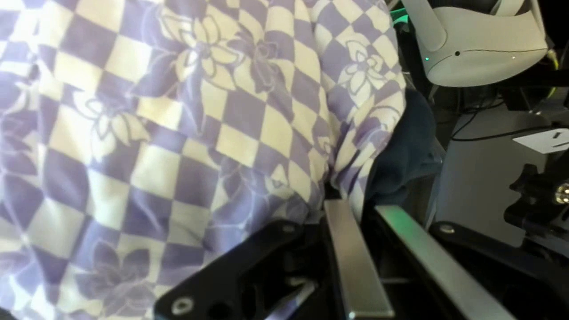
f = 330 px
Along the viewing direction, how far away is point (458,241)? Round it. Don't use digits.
eleven centimetres
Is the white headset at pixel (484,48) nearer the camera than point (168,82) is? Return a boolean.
false
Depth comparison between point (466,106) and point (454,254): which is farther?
point (466,106)
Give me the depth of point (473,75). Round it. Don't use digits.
forty-four centimetres
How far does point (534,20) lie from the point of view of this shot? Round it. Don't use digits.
forty-two centimetres
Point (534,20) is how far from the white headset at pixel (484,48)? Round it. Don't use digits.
nine centimetres
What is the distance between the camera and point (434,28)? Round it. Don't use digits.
forty-two centimetres
